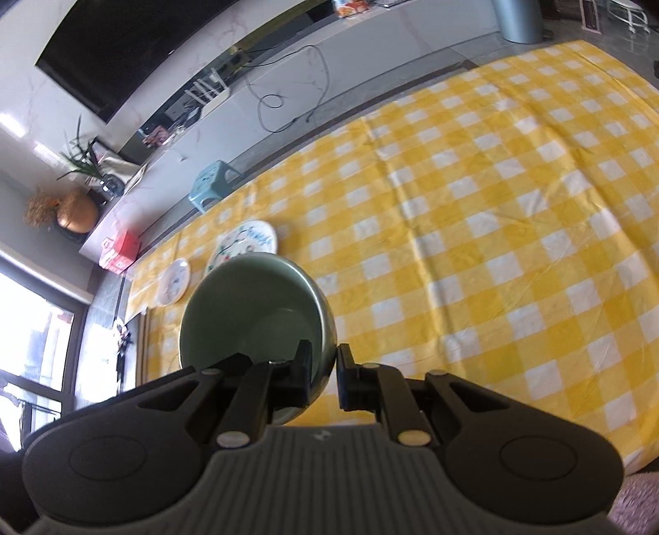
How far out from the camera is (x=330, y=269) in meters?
0.363

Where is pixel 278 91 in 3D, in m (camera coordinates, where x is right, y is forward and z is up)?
(-0.220, 1.269, 0.883)

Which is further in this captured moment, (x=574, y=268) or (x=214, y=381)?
(x=574, y=268)

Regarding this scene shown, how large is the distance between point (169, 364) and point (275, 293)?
1.265 feet

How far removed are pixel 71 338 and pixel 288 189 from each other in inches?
98.50

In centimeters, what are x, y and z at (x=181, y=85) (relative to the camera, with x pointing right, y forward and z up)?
(-79.7, 133.0, 106.4)

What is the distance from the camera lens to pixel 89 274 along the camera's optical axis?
2.053 metres

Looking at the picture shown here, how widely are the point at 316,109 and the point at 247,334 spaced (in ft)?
4.808

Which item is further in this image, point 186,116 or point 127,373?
point 186,116

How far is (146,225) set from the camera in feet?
5.920

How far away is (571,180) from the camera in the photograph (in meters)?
0.244

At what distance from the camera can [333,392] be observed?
293 mm

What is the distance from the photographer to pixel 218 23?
1088mm

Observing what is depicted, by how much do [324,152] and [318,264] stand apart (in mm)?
211

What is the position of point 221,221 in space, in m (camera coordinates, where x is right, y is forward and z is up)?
(-0.191, 0.542, 0.104)

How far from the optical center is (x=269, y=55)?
1279 millimetres

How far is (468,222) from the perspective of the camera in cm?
29.7

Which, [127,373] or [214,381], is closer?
[214,381]

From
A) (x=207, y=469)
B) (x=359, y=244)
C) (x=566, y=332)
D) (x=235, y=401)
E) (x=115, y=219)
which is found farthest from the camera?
(x=115, y=219)

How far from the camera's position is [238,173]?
1375mm

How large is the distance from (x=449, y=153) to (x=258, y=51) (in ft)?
4.901

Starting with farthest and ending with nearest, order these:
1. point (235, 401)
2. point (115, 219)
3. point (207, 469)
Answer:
point (115, 219) > point (235, 401) > point (207, 469)

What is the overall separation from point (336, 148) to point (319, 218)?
5.48 inches
